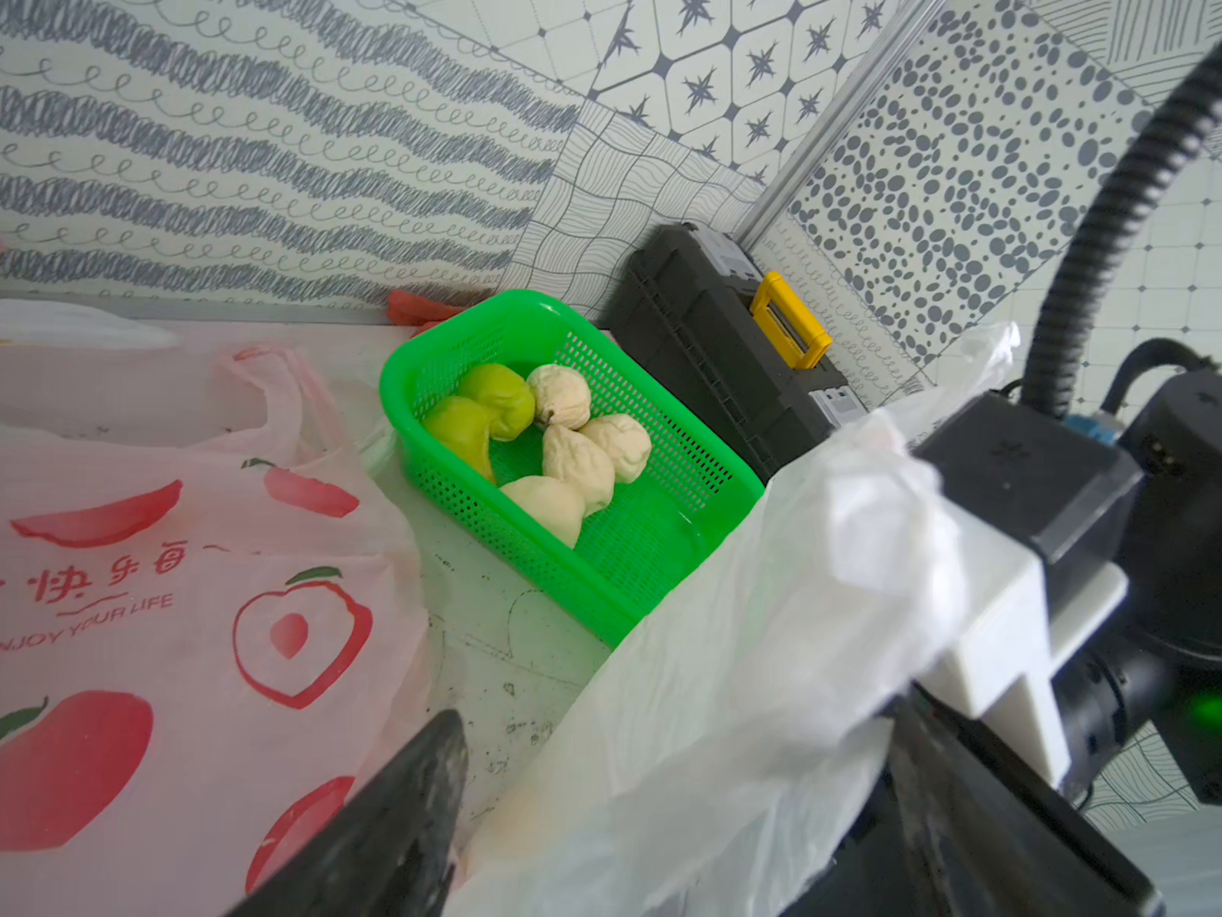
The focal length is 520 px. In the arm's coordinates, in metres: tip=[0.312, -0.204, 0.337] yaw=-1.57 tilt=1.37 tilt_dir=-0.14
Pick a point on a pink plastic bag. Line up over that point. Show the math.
Pink plastic bag: pixel (156, 572)
Going straight down, the gripper lands: below the picture
Error right in the picture ≈ -0.153 m
Error up in the picture ≈ 0.113 m
Picture right, in the arm's axes = (cos(yaw), sin(yaw)) = (cos(-1.57), sin(-1.57)) = (0.001, -1.000)
Picture up, in the arm's axes = (-sin(yaw), cos(yaw)) = (1.000, 0.001)
Move = error right × picture right + error up × picture up = -0.153 × (0.001, -1.000) + 0.113 × (1.000, 0.001) = (0.113, 0.153) m
Goal = tip + move = (0.312, -0.204) + (0.113, 0.153) = (0.425, -0.051) m
Length of the move = √(0.113² + 0.153²) = 0.190 m
Already lined up (within 0.02 m)? 0.190 ≥ 0.02, so no
